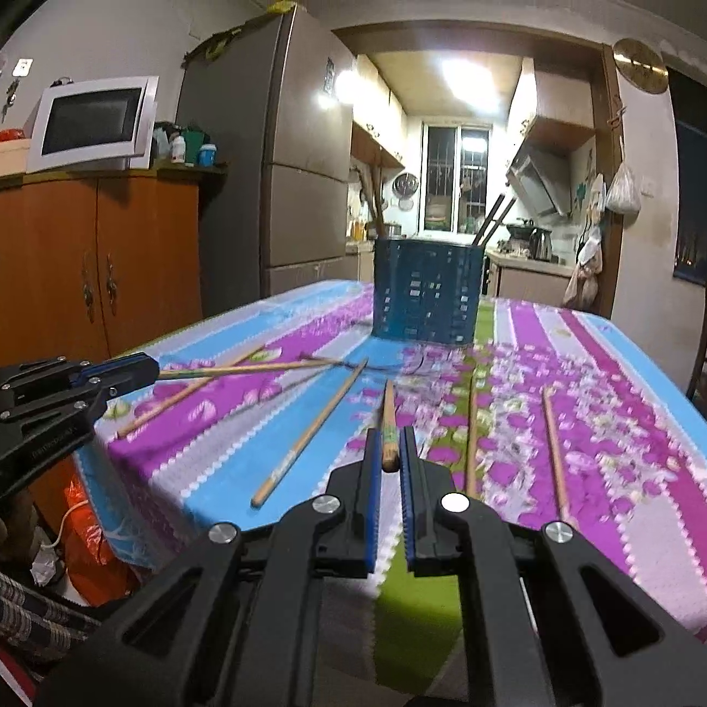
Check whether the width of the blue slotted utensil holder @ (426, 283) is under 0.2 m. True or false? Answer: True.
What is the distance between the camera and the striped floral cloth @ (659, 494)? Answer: 0.176 m.
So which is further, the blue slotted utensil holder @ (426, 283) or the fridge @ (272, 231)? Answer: The fridge.
